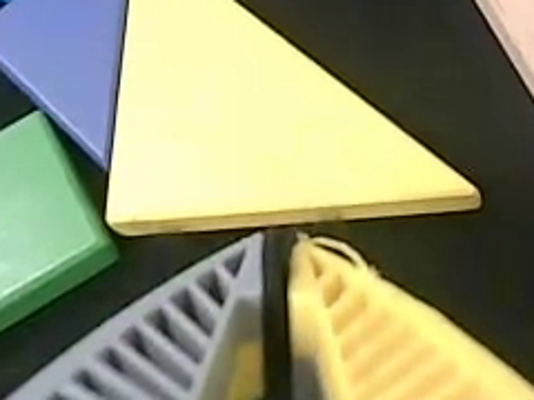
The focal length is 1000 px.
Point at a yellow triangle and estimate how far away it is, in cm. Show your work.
Position in the image: (241, 121)
Endpoints: (181, 230), (312, 61)
Apparent size = √((312 − 181)² + (230 − 61)²) = 214 px
Real size ≈ 3.8 cm
Depth = focal length × real size / apparent size = 1000 × 3.8 / 214 = 17.8 cm
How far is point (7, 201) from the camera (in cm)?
18.2
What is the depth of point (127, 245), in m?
0.181
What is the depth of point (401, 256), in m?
0.171
